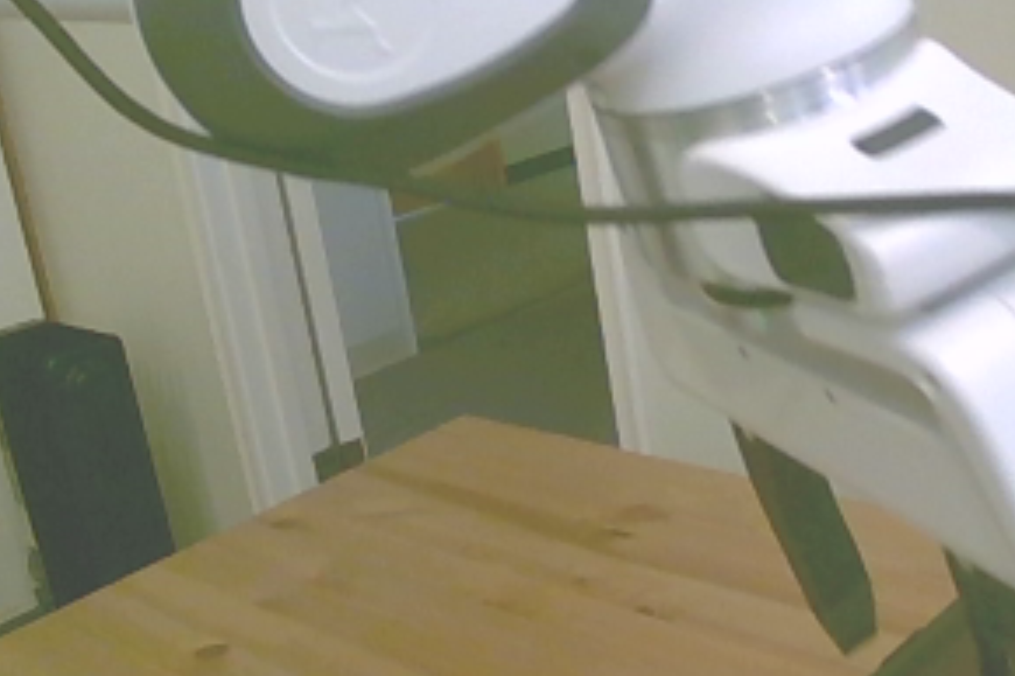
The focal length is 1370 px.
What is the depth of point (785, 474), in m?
0.437
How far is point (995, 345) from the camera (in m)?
0.292
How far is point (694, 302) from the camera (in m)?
0.424
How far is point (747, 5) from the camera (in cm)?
31.1
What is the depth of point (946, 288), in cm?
29.0
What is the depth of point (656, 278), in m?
0.438
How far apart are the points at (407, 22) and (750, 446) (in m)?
0.214
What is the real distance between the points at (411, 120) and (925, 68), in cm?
12.8
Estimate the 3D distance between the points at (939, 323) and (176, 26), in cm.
17.3
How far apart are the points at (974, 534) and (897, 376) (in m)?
0.041
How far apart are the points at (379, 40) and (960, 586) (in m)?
0.203
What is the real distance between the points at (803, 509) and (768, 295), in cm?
11.8
